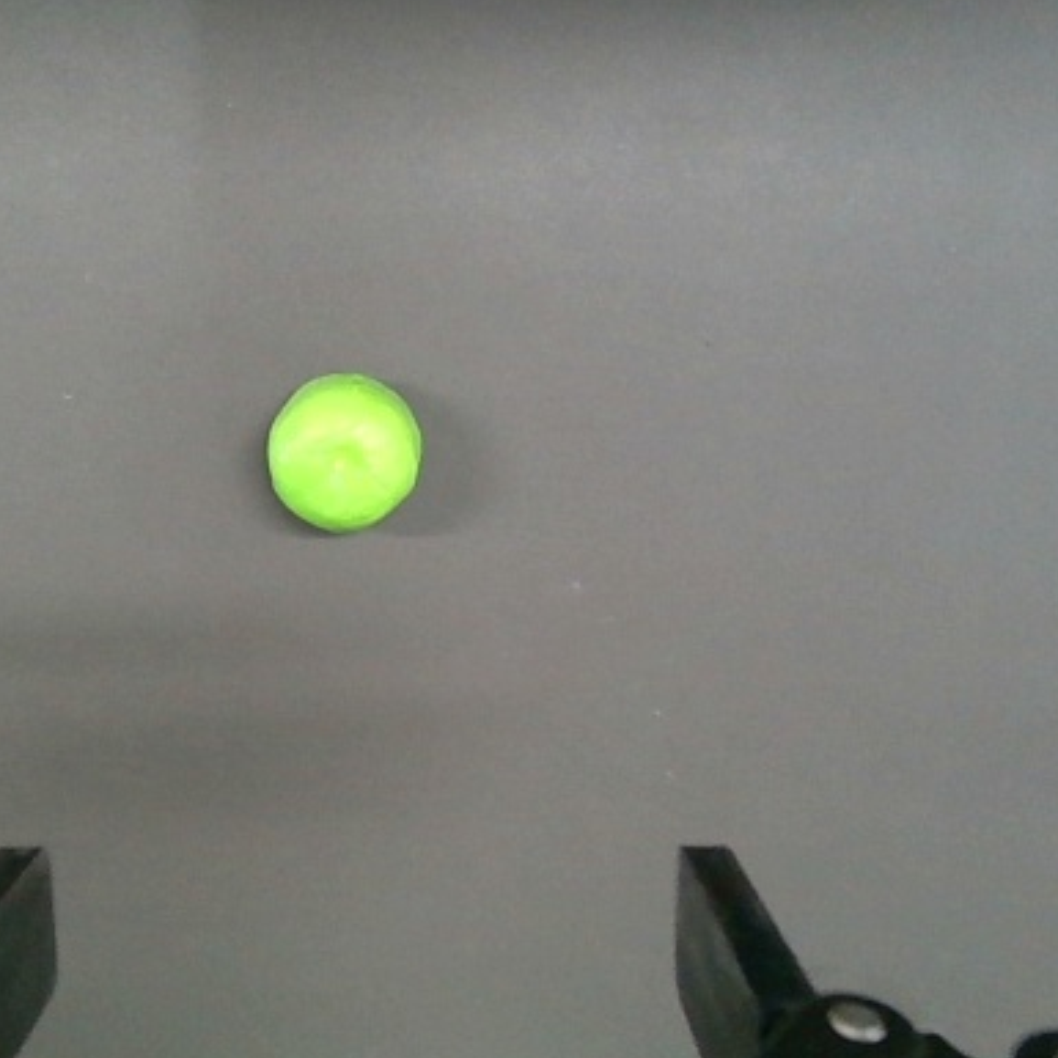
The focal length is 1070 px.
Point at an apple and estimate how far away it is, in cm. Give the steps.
Position in the image: (344, 454)
Edge pixels: (344, 375), (344, 531)
Apparent size = 531 - 375 = 156 px
Physical size ~ 7.6 cm
Distance = focal length * physical size / apparent size = 1070 * 7.6 / 156 = 52.1 cm
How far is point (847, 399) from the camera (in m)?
0.568
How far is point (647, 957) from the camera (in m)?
0.629
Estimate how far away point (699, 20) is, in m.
0.533
